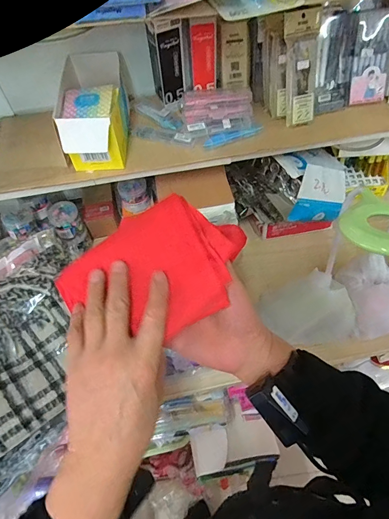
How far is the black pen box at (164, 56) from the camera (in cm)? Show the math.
Edge pixels: (162, 18), (175, 101)
True size ≈ 14.6 cm
Apparent size = √((175 − 162)² + (101 − 18)²) = 84 px
Focal length ≈ 350 px
Distance from the camera = focal length × true size / apparent size = 350 × 14.6 / 84 = 60.8 cm
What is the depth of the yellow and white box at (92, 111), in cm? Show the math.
Edge pixels: (96, 52), (90, 171)
True size ≈ 20.4 cm
Apparent size = √((96 − 90)² + (171 − 52)²) = 119 px
Distance from the camera = focal length × true size / apparent size = 350 × 20.4 / 119 = 60.0 cm
